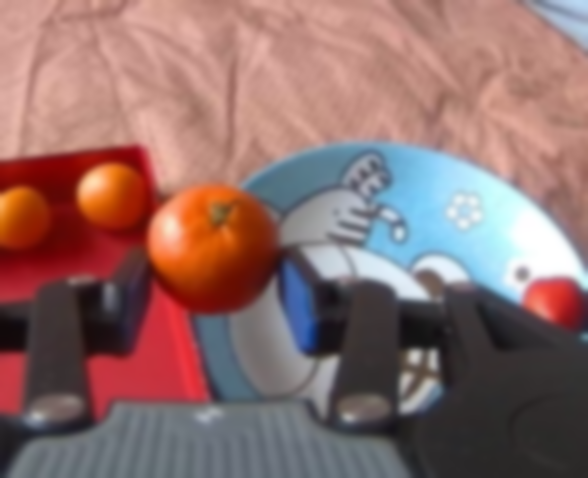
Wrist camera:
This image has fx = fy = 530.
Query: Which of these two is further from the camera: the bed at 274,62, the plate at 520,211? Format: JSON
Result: {"answer": "bed"}
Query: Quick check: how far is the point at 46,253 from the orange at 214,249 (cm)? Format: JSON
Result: {"answer_cm": 14.7}
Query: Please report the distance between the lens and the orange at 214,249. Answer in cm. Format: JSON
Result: {"answer_cm": 14.1}
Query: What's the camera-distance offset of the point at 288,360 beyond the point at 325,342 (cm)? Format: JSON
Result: {"answer_cm": 12.4}
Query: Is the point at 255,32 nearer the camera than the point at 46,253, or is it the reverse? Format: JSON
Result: {"answer": "point at 46,253"}
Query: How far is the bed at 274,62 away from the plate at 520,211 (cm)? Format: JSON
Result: {"answer_cm": 20.4}
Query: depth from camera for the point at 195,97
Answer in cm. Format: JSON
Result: {"answer_cm": 34.1}
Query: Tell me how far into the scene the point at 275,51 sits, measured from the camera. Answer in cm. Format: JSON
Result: {"answer_cm": 37.5}
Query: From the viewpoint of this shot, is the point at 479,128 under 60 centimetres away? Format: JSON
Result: {"answer": true}
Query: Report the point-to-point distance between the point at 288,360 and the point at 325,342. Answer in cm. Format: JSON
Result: {"answer_cm": 12.8}
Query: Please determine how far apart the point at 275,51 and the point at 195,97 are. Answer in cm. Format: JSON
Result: {"answer_cm": 7.8}
